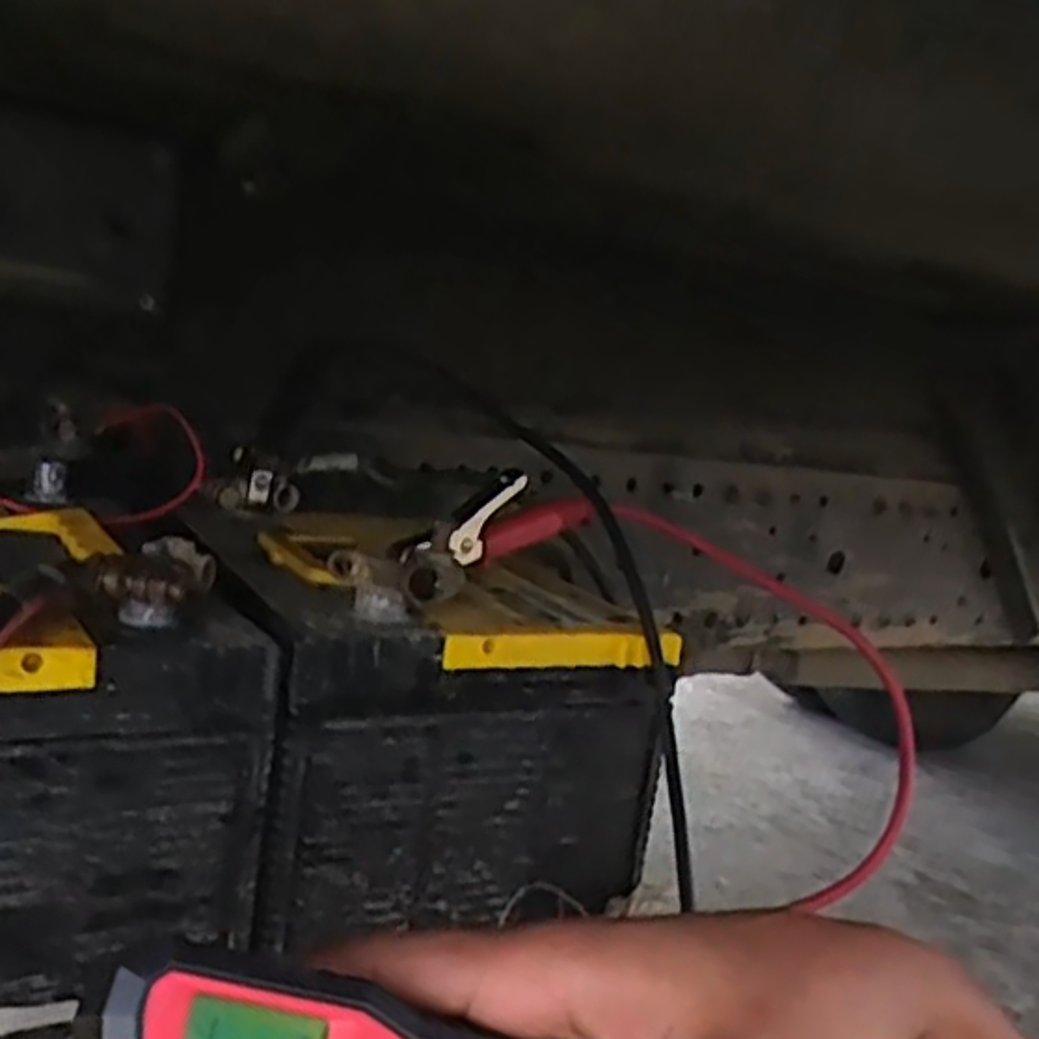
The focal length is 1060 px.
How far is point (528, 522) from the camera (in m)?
0.435
